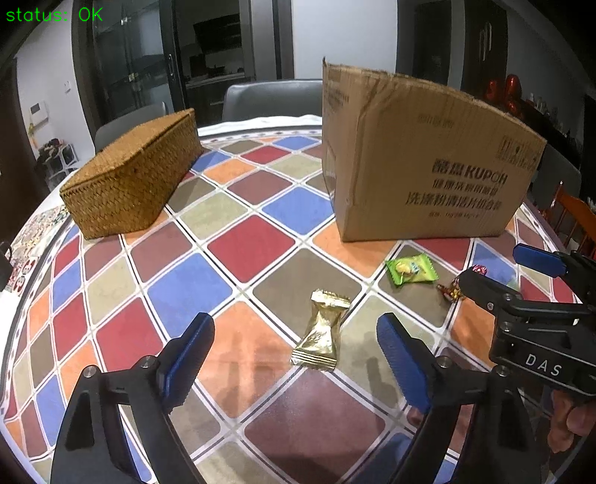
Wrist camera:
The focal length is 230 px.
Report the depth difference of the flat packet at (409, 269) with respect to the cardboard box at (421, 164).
0.026 metres
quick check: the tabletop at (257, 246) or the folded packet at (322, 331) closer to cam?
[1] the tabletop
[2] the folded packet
2
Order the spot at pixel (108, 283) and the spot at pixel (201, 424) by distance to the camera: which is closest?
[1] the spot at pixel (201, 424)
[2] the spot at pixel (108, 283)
1
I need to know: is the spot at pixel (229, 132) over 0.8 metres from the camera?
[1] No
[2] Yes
1
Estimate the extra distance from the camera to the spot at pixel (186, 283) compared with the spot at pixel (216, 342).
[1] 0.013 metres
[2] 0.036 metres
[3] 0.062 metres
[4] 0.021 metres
2
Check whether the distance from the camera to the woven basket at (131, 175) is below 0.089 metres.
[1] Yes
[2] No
2
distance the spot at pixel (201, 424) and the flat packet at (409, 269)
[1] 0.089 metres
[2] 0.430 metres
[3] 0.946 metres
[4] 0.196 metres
4
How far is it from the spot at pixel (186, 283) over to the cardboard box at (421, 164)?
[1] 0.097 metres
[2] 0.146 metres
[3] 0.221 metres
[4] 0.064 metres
3
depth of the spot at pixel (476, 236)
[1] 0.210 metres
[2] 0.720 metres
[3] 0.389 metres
1
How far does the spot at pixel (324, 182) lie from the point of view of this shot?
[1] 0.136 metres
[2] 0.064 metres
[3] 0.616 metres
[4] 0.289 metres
4
